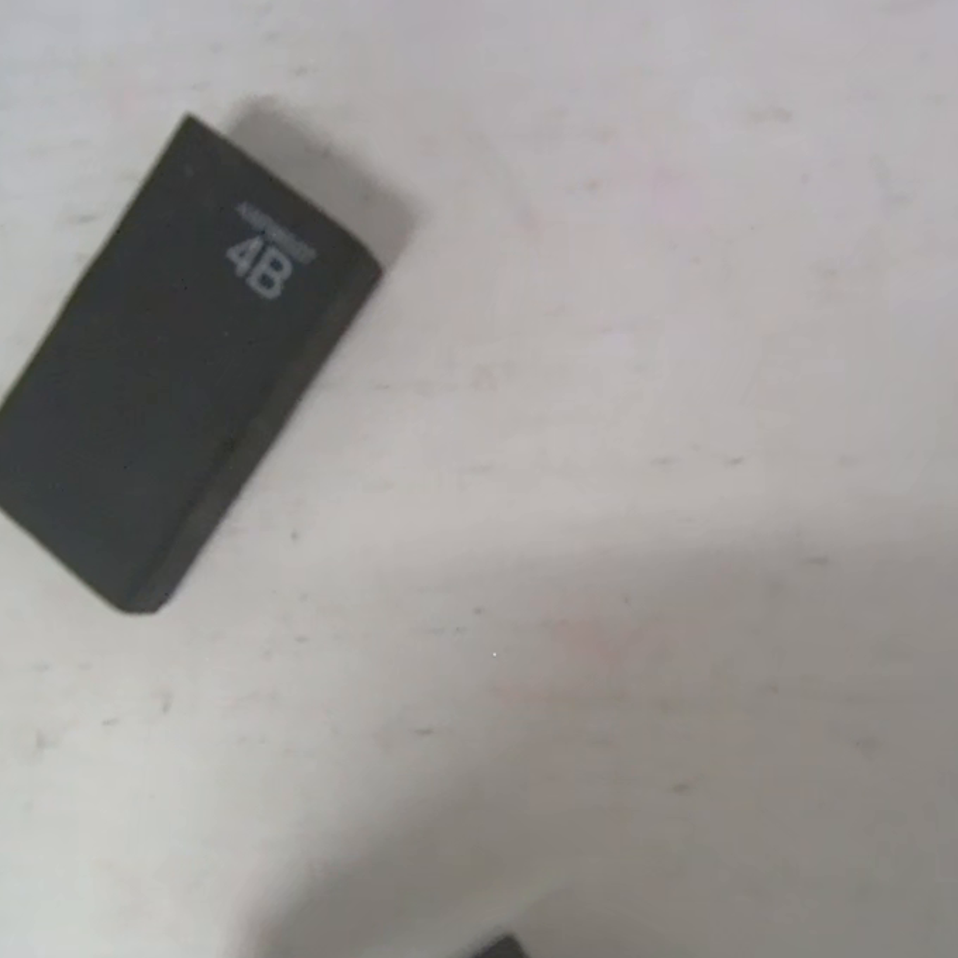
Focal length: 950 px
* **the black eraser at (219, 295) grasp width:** 26 millimetres
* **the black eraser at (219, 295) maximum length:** 44 millimetres
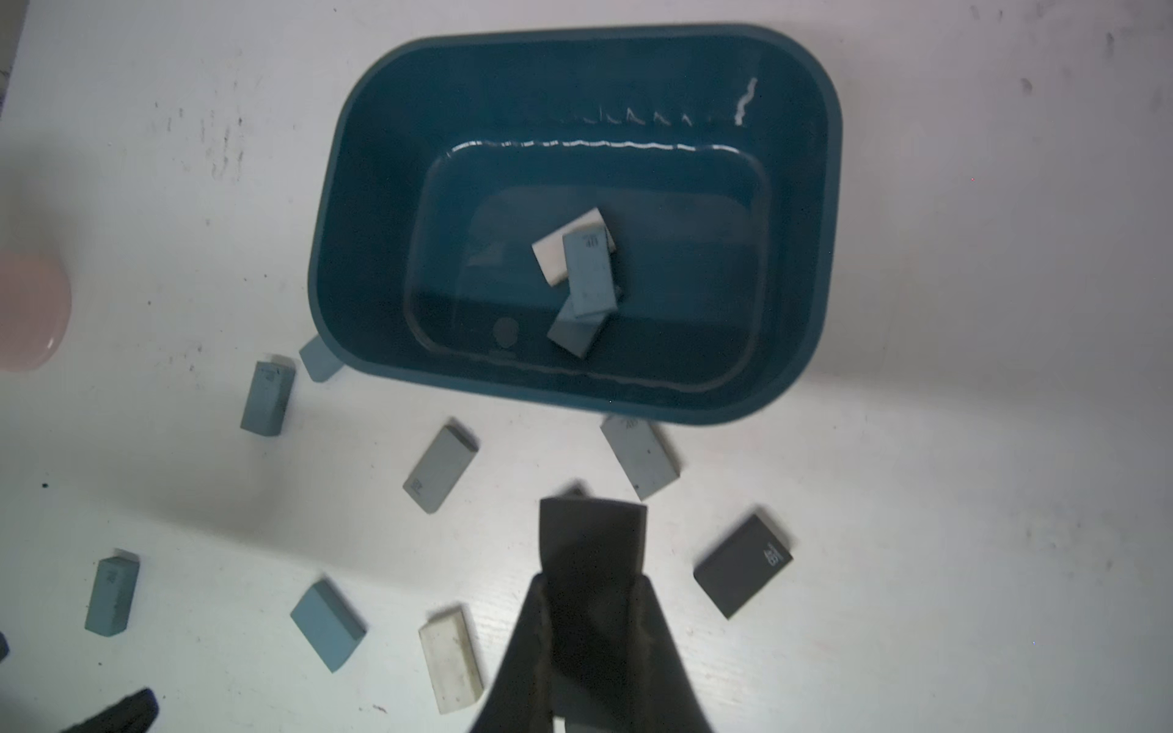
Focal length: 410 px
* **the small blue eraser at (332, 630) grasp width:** 30 millimetres
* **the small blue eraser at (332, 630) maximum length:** 45 millimetres
